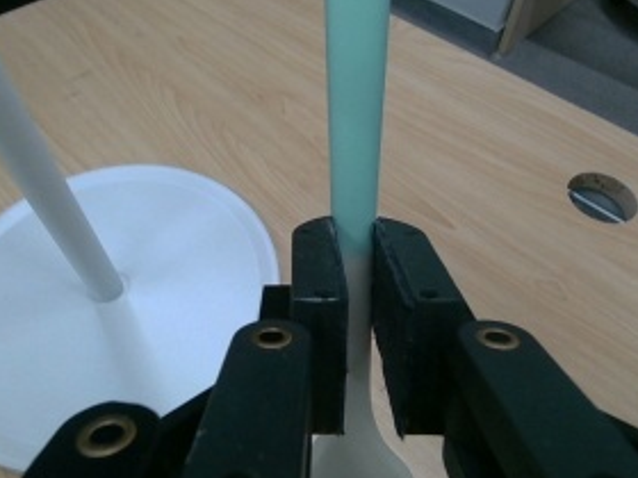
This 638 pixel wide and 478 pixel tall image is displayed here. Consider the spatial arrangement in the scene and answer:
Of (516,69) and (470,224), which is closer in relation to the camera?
(470,224)

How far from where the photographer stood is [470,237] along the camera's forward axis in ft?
1.123

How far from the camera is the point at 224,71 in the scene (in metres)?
0.446

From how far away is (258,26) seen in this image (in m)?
0.493

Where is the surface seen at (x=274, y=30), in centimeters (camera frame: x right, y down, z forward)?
(-4.4, -20.8, 48.8)

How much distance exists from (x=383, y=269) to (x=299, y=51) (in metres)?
0.419

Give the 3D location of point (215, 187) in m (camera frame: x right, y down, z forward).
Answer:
(-0.073, -0.036, 0.347)

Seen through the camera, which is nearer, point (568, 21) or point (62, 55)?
point (62, 55)

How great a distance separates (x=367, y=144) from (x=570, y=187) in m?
0.338

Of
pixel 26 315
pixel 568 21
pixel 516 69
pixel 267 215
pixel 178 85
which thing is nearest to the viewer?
pixel 26 315

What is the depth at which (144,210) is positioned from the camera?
334 millimetres

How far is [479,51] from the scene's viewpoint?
1.510 m

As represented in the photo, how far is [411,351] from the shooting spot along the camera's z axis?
0.254ft

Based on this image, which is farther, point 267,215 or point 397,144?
point 397,144

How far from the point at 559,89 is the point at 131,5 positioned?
4.080 feet

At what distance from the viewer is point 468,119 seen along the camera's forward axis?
41.4 cm

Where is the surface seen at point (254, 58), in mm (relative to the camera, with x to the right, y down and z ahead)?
(-61, -170, 459)

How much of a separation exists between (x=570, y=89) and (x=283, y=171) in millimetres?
1297

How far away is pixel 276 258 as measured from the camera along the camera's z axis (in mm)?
328

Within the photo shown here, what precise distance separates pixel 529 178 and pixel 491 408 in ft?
1.153

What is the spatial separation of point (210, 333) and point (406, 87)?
280 mm

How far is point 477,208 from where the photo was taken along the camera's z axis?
358 millimetres

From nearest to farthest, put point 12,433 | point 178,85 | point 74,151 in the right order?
1. point 12,433
2. point 74,151
3. point 178,85
